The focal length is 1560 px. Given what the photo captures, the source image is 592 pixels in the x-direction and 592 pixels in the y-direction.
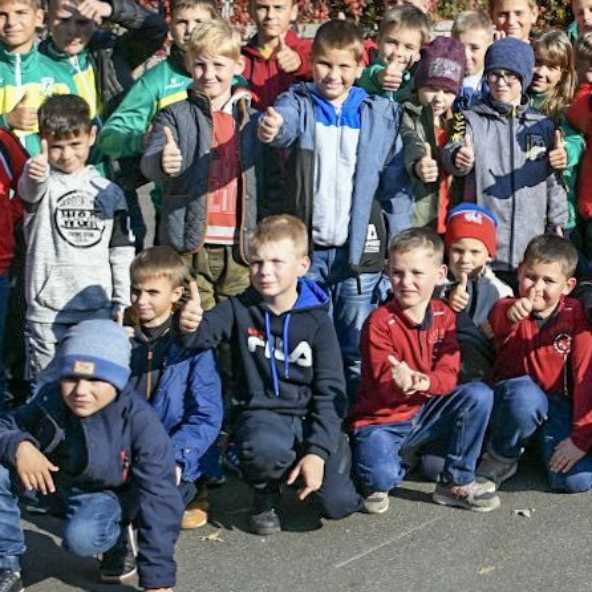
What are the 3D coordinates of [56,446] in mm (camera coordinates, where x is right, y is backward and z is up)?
(-776, -5187, -485)

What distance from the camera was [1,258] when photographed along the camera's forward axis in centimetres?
625

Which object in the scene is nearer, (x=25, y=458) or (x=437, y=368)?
(x=25, y=458)

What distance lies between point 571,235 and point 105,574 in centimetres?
272

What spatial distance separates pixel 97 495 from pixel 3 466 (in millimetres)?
317

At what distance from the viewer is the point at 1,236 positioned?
624cm

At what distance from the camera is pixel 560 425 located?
20.5 ft

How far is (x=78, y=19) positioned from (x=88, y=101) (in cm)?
36

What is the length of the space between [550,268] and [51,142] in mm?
2047

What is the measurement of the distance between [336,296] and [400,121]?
81cm

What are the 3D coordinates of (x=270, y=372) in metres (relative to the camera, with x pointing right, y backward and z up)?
(-0.10, -5.89, -0.28)

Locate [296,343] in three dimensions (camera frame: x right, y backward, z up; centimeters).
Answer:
(0, -588, -17)

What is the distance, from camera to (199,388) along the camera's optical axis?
5.80m

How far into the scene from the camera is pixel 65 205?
6155 mm

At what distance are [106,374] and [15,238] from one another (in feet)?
4.72

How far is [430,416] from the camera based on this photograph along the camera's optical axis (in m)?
6.09

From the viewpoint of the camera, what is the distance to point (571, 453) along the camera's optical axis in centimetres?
613

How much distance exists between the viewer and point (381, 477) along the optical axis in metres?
5.96

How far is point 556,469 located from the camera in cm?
611

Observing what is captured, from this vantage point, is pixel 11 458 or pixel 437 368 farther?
pixel 437 368

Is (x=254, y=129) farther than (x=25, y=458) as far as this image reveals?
Yes
